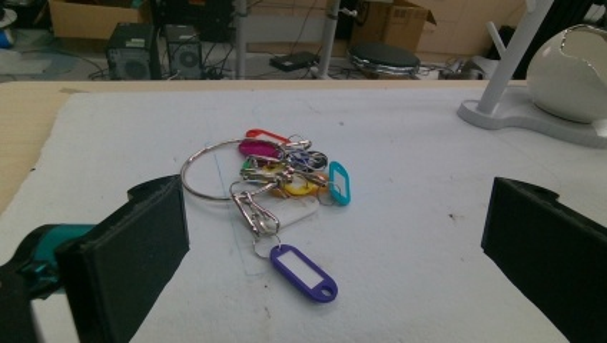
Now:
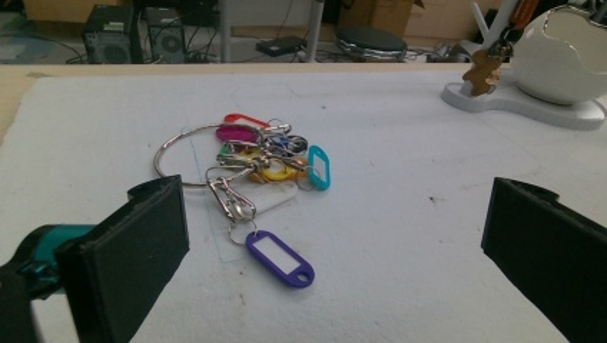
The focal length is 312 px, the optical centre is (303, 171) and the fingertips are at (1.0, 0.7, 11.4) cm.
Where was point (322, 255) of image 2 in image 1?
[345, 270]
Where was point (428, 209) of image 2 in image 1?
[448, 226]
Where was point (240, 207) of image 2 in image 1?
[264, 220]
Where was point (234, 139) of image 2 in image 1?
[256, 154]
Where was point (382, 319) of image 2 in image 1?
[406, 336]
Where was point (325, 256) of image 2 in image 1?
[347, 271]
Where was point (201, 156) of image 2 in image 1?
[224, 170]
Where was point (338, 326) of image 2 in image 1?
[362, 342]
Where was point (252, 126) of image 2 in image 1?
[274, 142]
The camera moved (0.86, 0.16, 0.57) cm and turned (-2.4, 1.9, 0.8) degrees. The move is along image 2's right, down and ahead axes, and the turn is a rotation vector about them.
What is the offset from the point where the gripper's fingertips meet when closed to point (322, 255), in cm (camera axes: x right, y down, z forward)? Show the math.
Match in image 1: (345, 270)
Lens distortion: small
Corrected for the turn = (345, 270) rotated by (2.4, -1.9, -0.8) degrees = (335, 255)
Disparity in x = 335 - 322 = 13 px
Pixels from centre = 335 - 303 = 32 px
Depth = (focal length × move right - pixels from centre × move ahead) / disparity = (312 × 0.86 - 32 × 0.57) / 13 = (268.32 - 18.24) / 13 = 250.08 / 13 = 19.2 cm
Right of the camera = (x - centre x) × depth / focal length = (322 - 303) × 19.2 / 312 = 1.2 cm
Down from the camera = (y - centre y) × depth / focal length = (255 - 171) × 19.2 / 312 = 5.2 cm
From the fingertips = (right, down, depth) - fingertips = (1.2, 5.2, 19.2) - (1.0, 0.7, 11.4) = (0.2, 4.5, 7.8) cm
Between the fingers? no
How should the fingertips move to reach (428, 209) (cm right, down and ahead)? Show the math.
Match in image 1: (448, 226)
Lens distortion: small
Corrected for the turn = (448, 226) rotated by (2.4, -1.9, -0.8) degrees = (435, 210)
Disparity in x = 435 - 428 = 7 px, too small to triangulate
Depth by eye ≈ 24.2 cm
Right of the camera = (x - centre x) × depth / focal length = (428 - 303) × 24.2 / 312 = 9.7 cm
Down from the camera = (y - centre y) × depth / focal length = (209 - 171) × 24.2 / 312 = 2.9 cm
From the fingertips = (right, down, depth) - fingertips = (9.7, 2.9, 24.2) - (1.0, 0.7, 11.4) = (8.7, 2.2, 12.8) cm
Between the fingers? no
